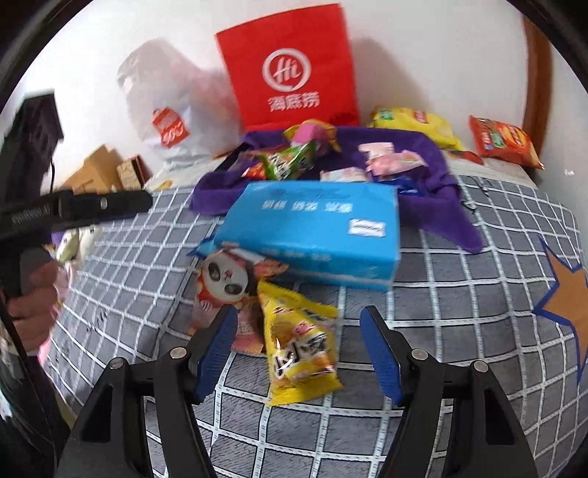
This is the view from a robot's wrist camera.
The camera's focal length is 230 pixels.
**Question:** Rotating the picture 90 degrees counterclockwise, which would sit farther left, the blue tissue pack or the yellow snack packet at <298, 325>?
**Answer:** The blue tissue pack

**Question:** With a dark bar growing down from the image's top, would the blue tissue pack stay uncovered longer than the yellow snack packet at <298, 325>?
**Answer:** No

